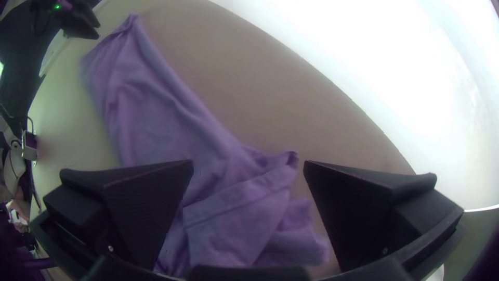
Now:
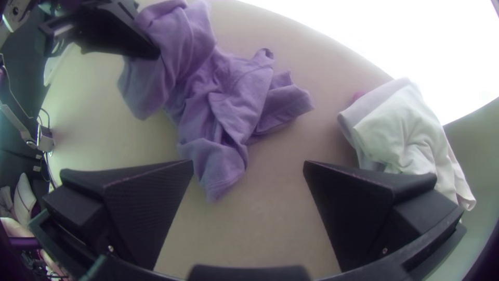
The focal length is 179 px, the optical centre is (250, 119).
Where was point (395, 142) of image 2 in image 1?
out of view
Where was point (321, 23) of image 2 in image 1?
[379, 106]
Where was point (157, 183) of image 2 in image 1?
on the gripper
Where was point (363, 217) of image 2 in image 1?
on the gripper
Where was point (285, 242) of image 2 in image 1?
out of view
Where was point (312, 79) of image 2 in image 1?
hidden
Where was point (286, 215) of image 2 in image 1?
out of view
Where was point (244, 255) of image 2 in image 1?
out of view
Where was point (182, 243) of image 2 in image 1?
out of view
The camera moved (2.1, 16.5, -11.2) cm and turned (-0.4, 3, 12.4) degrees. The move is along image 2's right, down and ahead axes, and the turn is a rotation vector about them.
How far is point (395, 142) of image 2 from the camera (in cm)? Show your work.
In image 1: out of view, so can't triangulate
Depth ≈ 17.4 cm
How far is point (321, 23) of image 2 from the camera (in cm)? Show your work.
In image 1: (379, 106)
Lens distortion: too large to triangulate
Depth ≈ 36.3 cm
